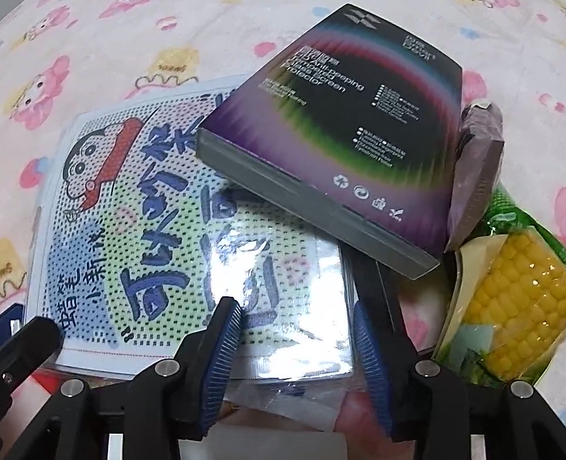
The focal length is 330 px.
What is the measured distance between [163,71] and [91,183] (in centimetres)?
11.0

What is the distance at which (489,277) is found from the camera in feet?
0.34

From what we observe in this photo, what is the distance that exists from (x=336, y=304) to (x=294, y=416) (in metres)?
0.05

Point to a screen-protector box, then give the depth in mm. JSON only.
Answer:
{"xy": [354, 143], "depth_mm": 130}

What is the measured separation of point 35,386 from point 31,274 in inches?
2.58

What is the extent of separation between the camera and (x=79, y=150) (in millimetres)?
174

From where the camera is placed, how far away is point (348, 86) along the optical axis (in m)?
0.15

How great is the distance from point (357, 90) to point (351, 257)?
0.265 feet

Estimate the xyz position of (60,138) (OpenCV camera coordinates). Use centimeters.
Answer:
(-17.1, -6.8, 20.4)

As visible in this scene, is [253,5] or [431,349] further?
[253,5]

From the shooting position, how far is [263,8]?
0.24m

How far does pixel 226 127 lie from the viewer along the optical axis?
12.2cm

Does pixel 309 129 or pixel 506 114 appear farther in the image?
pixel 506 114

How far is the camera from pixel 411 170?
0.13 m

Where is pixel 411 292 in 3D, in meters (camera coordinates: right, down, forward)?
(0.059, 0.029, 0.142)

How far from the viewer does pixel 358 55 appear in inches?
6.48

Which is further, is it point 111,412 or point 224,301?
point 224,301

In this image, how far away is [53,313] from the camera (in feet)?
0.44

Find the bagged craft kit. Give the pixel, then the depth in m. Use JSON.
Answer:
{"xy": [173, 239], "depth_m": 0.143}
